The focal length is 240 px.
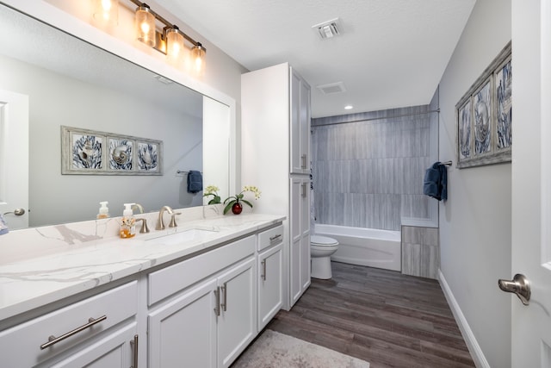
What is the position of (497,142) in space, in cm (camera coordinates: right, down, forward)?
(113, -21, 123)

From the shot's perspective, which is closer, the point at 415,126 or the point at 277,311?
the point at 277,311

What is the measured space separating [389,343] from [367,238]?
1.70 metres

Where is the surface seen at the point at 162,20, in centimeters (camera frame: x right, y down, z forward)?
(-72, -103, 153)

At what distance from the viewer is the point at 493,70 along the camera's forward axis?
1.26 m

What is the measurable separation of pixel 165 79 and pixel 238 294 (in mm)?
1493

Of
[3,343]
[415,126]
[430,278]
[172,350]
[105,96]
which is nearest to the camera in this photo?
[3,343]

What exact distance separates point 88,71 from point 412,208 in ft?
13.1

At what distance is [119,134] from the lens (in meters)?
1.43

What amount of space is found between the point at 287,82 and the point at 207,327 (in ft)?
6.27

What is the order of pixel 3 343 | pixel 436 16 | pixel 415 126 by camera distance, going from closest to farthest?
pixel 3 343, pixel 436 16, pixel 415 126

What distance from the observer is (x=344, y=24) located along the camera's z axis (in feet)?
5.73

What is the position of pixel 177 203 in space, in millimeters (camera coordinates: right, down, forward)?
(-718, 145, 1775)

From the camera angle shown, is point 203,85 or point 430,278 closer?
point 203,85

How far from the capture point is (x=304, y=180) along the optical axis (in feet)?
7.98

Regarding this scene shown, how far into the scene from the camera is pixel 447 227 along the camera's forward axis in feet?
8.01

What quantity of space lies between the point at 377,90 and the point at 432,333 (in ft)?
8.48

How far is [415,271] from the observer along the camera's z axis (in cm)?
303

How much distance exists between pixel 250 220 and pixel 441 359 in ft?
5.19

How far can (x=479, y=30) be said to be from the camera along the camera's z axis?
1.50 m

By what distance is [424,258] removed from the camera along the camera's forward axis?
118 inches

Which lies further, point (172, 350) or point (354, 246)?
point (354, 246)

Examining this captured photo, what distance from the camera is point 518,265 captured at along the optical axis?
0.64 metres
